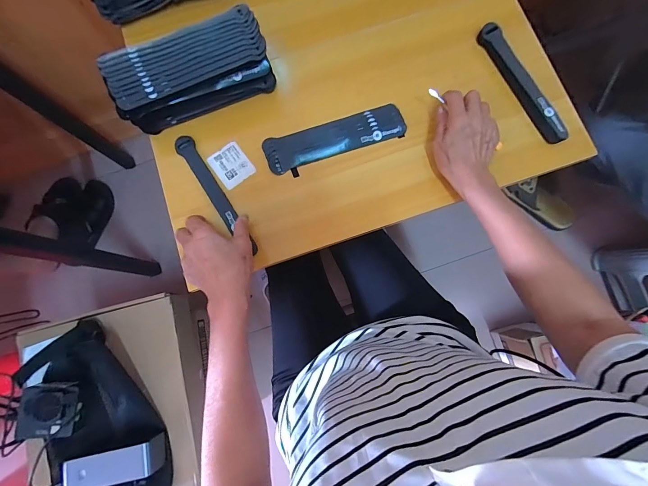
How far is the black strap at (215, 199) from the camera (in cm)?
44.5
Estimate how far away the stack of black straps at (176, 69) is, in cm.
43.8
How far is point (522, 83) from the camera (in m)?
0.450
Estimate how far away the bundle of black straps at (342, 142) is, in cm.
45.7
